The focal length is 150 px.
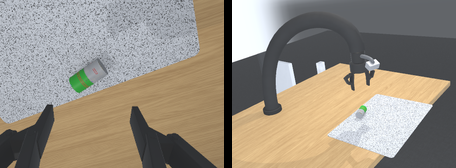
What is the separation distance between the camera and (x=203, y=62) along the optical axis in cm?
29.3

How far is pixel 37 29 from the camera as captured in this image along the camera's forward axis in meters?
0.224

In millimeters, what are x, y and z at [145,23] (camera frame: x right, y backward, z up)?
(51, -243, 99)

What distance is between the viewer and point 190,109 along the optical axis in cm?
34.2

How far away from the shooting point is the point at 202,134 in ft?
1.252

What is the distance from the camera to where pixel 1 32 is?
0.718ft

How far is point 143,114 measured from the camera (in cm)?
33.5

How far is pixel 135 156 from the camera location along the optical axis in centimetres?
39.6

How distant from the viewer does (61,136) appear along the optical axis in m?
0.341

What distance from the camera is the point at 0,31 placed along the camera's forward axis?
218 mm
